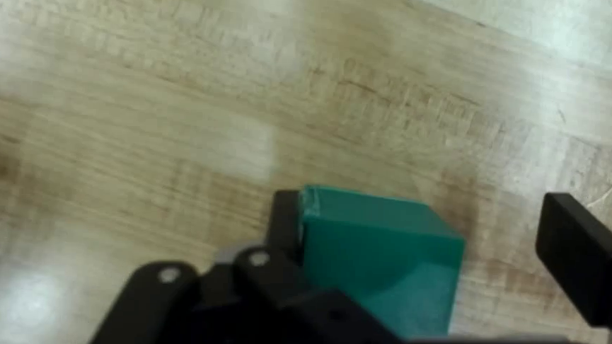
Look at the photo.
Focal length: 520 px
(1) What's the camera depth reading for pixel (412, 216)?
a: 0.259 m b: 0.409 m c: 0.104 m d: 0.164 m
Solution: d: 0.164 m
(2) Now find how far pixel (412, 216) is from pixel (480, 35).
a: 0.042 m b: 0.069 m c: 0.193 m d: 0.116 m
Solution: b: 0.069 m
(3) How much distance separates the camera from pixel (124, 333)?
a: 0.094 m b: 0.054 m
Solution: a: 0.094 m
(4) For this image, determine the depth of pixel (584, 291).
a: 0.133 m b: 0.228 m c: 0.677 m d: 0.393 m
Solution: a: 0.133 m
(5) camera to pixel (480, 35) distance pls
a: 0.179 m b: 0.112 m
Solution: a: 0.179 m
